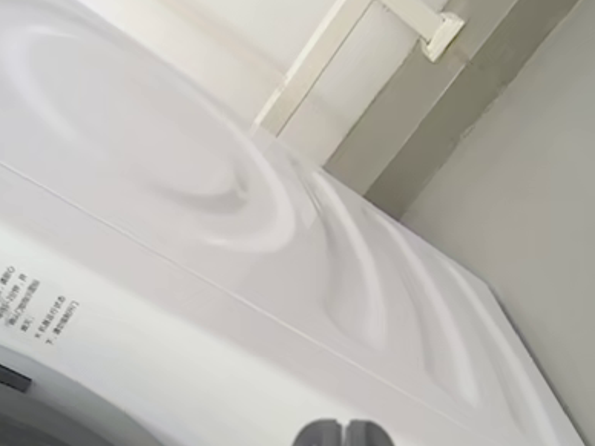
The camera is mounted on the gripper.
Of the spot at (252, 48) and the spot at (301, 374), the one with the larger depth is the spot at (252, 48).
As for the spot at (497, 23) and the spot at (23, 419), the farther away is the spot at (497, 23).
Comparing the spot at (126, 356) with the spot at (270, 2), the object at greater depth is the spot at (270, 2).
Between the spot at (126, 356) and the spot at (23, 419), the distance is 2.2 inches.
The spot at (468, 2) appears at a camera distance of 43.2 inches.
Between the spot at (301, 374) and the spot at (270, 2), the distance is 31.2 inches.
